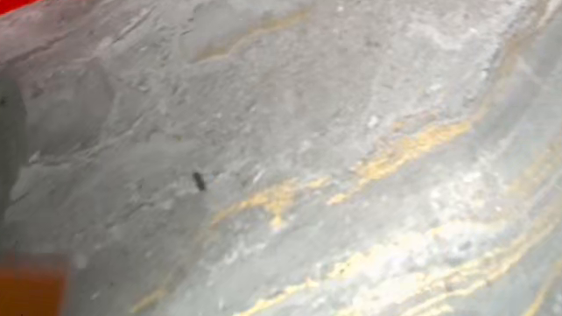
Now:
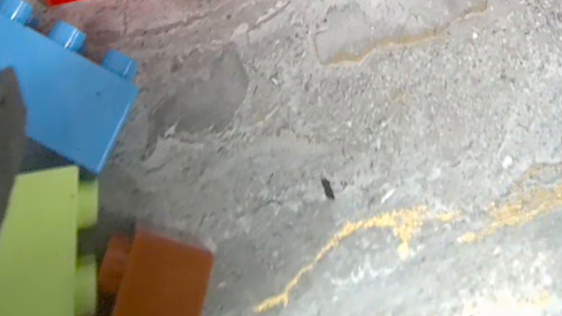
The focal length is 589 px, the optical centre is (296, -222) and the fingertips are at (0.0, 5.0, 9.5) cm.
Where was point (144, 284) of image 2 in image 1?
[0, 314]
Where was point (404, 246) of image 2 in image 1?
[276, 219]
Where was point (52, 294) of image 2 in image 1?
out of view
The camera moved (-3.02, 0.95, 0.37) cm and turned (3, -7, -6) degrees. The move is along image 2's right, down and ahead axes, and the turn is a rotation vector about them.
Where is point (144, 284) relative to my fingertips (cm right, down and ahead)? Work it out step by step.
In image 1: (0, 314)
Lens distortion: small
Without the rotation = (0, 314) rotated by (-3, 7, 6) degrees = (20, 308)
Disparity in x = 20 - 144 = -124 px
Pixels from centre = 20 - 296 = -276 px
Depth = (focal length * move right - pixels from centre * move ahead) / disparity = (589 * (-3.02) - (-276) * 0.37) / (-124) = (-1778.78 - (-102.12)) / (-124) = -1676.66 / (-124) = 13.5 cm
Right of the camera: about -3.5 cm
Down from the camera: about 10.9 cm
Offset = (right, down, depth) - fingertips = (-3.5, 10.9, 13.5) - (0.0, 5.0, 9.5) = (-3.5, 5.9, 4.0) cm
Would closing now pinch that exact spot? no
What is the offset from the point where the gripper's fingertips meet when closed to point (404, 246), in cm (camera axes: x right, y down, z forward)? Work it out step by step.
In image 1: (276, 219)
Lens distortion: small
Without the rotation = (276, 219) rotated by (-3, 7, 6) degrees = (299, 267)
Disparity in x = 299 - 404 = -105 px
Pixels from centre = 299 - 296 = 3 px
Depth = (focal length * move right - pixels from centre * move ahead) / disparity = (589 * (-3.02) - 3 * 0.37) / (-105) = (-1778.78 - 1.11) / (-105) = -1779.89 / (-105) = 17.0 cm
Right of the camera: about 3.1 cm
Down from the camera: about 12.7 cm
Offset = (right, down, depth) - fingertips = (3.1, 12.7, 17.0) - (0.0, 5.0, 9.5) = (3.1, 7.7, 7.5) cm
Would closing now pinch that exact spot? no
